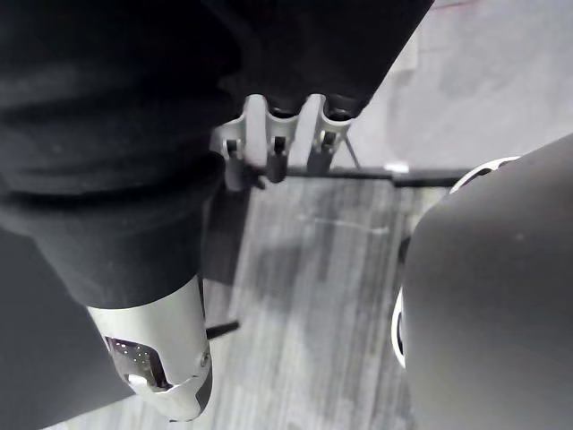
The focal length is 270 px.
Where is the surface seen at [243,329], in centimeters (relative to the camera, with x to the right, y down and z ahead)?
(-9.2, 27.4, 70.9)

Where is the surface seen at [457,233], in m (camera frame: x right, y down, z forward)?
(0.084, 0.004, 0.128)

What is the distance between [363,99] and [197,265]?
3.12 inches

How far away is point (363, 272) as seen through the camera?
1.986ft

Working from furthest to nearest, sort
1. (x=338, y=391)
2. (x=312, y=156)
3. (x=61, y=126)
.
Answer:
(x=338, y=391) → (x=312, y=156) → (x=61, y=126)

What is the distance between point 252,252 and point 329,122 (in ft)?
2.089

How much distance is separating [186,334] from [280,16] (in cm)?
8.4

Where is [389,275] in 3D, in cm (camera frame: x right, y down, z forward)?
(23.5, 11.0, 58.2)

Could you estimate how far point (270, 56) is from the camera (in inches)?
2.65

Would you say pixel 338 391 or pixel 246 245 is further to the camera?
pixel 246 245

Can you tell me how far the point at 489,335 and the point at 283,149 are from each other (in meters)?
0.123

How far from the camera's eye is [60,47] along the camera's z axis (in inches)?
1.45

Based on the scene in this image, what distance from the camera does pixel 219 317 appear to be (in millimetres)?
751

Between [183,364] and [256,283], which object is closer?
[183,364]

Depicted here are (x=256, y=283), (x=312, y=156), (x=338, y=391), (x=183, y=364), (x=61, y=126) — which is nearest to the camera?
(x=61, y=126)

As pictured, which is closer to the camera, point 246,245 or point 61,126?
point 61,126

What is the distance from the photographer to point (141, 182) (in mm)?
52

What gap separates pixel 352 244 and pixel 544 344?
553mm

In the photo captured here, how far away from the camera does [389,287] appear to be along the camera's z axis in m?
0.577

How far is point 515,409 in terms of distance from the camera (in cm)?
8.7

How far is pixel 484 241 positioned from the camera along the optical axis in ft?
0.370

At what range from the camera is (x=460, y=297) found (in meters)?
0.114

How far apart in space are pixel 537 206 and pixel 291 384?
645mm
